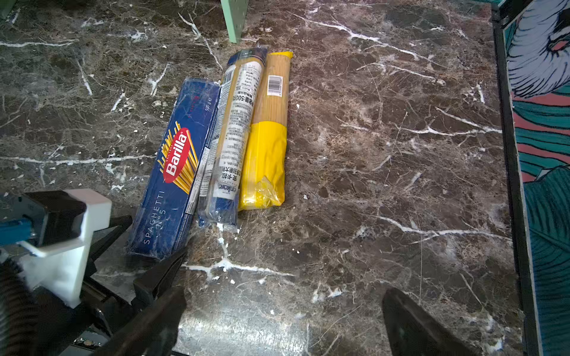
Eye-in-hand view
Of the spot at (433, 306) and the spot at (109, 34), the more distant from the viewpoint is the spot at (109, 34).
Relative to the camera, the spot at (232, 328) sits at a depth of 0.27 m.
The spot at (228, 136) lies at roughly 0.29 m from the camera.
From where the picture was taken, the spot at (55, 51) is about 0.39 m away.
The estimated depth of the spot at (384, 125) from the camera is 0.35 m.
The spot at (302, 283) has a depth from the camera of 0.29 m.
